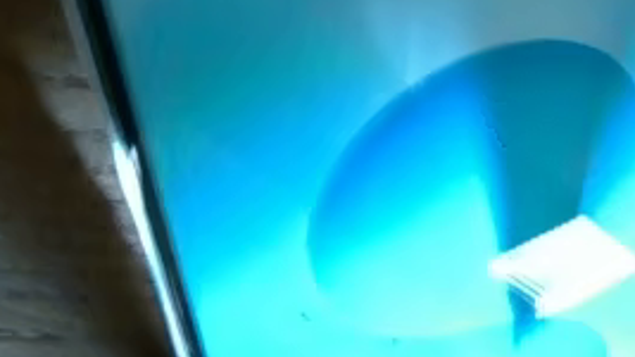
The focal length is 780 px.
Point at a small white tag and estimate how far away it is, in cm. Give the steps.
Pixel: (574, 260)
Endpoints: (515, 291), (617, 240)
Size in pixels = √((617 - 515)² + (291 - 240)²) = 114 px
Actual size ≈ 1.6 cm
Distance = focal length · actual size / size in pixels = 780 · 1.6 / 114 = 10.9 cm
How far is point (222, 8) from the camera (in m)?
0.062
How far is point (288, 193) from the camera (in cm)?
7.6
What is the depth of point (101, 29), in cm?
6.1
